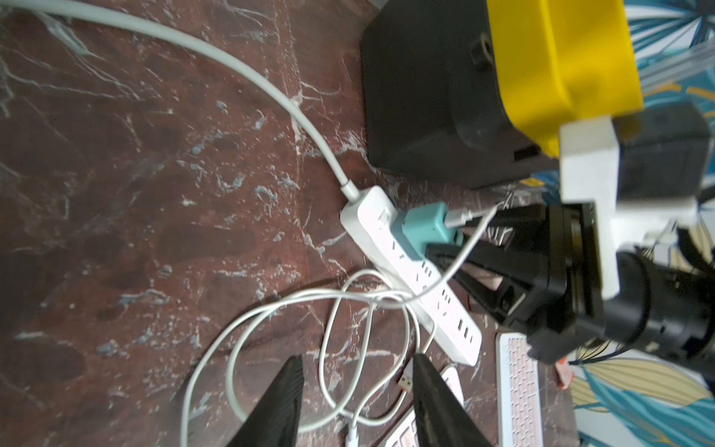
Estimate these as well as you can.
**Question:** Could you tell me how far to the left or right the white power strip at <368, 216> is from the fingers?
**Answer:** 10 millimetres to the right

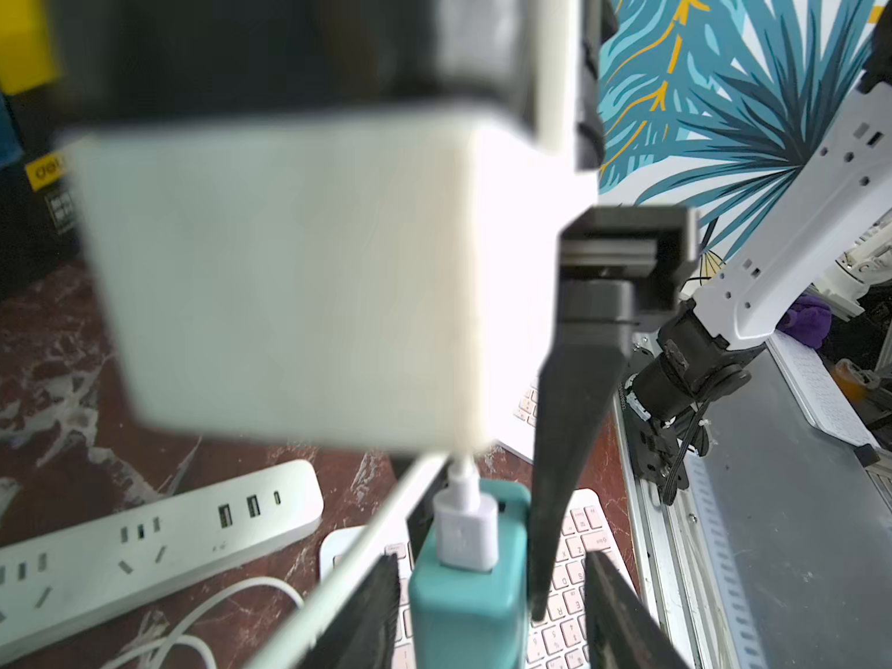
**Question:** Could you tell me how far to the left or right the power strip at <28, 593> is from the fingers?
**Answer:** 208 millimetres to the left

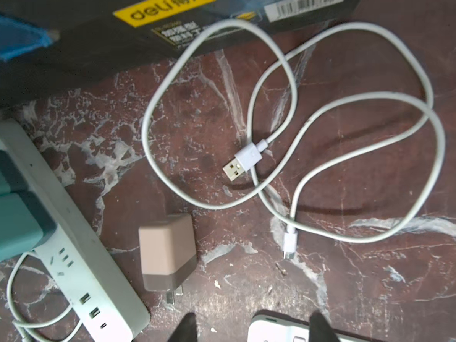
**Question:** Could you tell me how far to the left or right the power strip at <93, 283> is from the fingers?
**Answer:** 136 millimetres to the left

